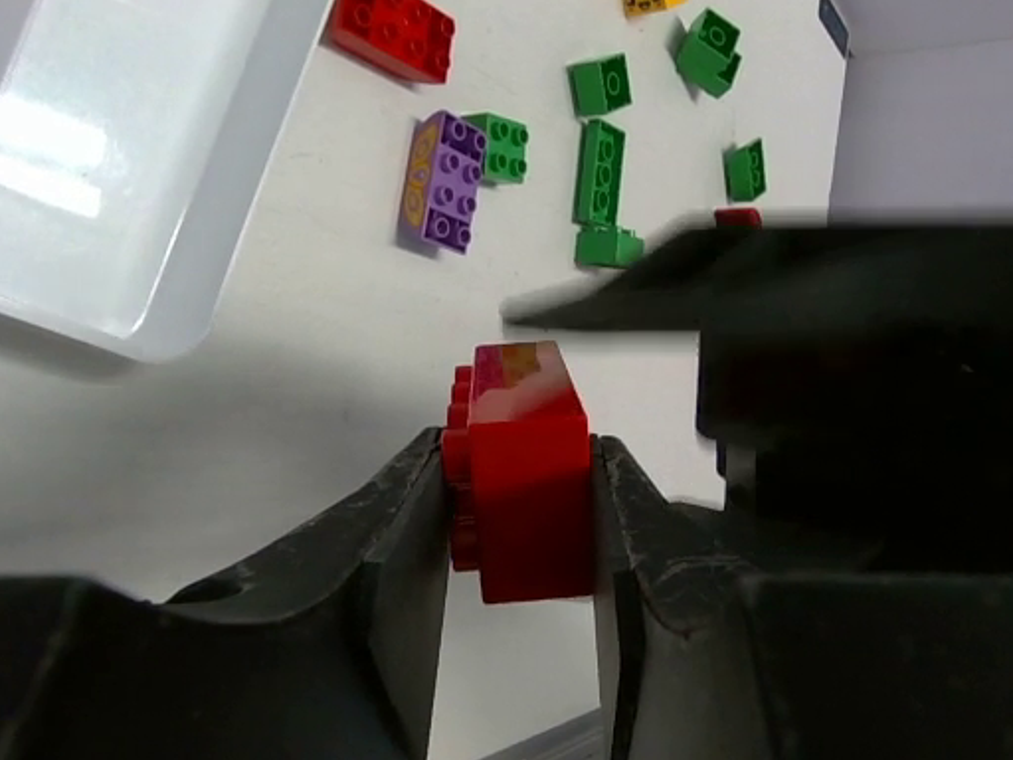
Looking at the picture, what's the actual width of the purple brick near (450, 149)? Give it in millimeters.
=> My estimate is 35 millimeters.
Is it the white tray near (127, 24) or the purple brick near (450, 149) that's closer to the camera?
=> That would be the white tray.
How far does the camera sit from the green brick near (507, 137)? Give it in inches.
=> 16.0 inches, roughly.
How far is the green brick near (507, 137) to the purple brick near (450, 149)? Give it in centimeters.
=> Around 4.5 centimeters, point to point.
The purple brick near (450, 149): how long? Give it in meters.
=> I'd guess 0.061 meters.
